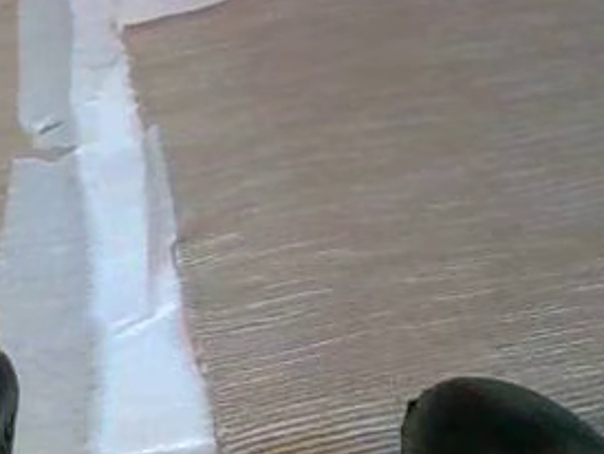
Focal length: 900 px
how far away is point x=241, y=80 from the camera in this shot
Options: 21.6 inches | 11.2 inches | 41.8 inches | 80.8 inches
11.2 inches
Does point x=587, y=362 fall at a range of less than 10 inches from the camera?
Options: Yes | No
Yes
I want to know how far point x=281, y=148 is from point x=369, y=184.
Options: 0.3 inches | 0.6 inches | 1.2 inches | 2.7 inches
1.2 inches
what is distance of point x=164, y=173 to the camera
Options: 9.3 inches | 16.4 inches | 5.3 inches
9.3 inches
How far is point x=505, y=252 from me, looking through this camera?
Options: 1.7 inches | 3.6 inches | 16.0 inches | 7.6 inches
7.6 inches
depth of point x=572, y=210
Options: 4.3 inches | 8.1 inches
8.1 inches
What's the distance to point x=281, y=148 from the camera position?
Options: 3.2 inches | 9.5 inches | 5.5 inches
9.5 inches
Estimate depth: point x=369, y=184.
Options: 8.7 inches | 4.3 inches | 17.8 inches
8.7 inches
